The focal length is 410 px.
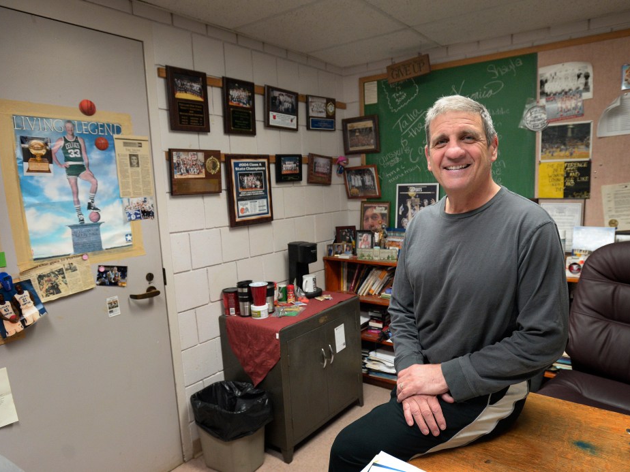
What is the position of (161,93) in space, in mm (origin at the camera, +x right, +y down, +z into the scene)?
(-850, -792, 2305)

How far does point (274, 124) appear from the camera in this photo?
295cm

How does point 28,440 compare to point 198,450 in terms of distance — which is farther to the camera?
point 198,450

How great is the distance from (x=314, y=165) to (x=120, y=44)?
1.62 m

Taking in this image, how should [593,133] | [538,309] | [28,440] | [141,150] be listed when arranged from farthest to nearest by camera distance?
[593,133] > [141,150] > [28,440] > [538,309]

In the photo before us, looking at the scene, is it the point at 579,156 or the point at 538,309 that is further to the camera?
the point at 579,156

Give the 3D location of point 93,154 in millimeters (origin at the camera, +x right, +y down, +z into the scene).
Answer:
(-1085, -401, 2040)

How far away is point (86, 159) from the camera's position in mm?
2017

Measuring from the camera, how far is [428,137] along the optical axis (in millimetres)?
1378

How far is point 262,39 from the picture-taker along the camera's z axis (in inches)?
111

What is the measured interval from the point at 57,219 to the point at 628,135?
3.26m

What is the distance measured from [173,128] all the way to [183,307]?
1.04 metres

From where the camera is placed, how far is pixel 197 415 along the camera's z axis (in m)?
2.36

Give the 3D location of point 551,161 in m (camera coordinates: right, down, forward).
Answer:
(1.62, -0.51, 2.80)

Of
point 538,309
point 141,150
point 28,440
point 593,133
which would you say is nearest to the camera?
point 538,309

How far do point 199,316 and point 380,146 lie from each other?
2043 mm

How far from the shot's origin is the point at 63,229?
1940 mm

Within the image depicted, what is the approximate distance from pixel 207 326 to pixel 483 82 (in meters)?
2.59

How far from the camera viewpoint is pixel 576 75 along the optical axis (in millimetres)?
2664

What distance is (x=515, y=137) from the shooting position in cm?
294

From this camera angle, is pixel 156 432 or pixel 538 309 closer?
pixel 538 309

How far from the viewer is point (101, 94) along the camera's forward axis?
2055 mm

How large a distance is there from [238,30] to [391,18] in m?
0.96
